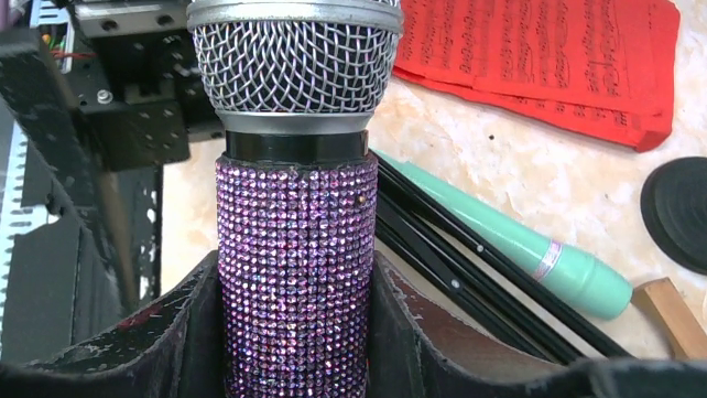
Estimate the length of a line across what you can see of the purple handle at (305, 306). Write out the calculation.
Physical size ≈ 3.6 cm
Edge pixels: (224, 306), (367, 306)
Size in the image = 367 - 224 = 143 px
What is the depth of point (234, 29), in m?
0.10
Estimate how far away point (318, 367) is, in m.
0.12
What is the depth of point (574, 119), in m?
0.44
